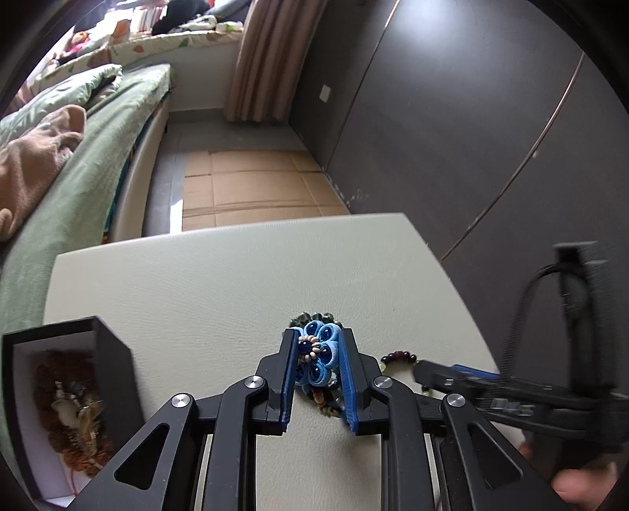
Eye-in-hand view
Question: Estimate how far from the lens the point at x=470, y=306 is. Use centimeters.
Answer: Roughly 57.9 cm

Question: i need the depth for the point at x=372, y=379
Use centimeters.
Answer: Roughly 8.4 cm

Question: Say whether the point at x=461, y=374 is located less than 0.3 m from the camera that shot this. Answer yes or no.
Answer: Yes

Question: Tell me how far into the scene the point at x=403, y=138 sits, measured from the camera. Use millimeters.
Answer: Roughly 683 mm

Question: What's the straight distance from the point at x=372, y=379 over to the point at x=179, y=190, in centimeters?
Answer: Roughly 104.2 cm

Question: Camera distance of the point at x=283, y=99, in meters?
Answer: Roughly 1.250 m

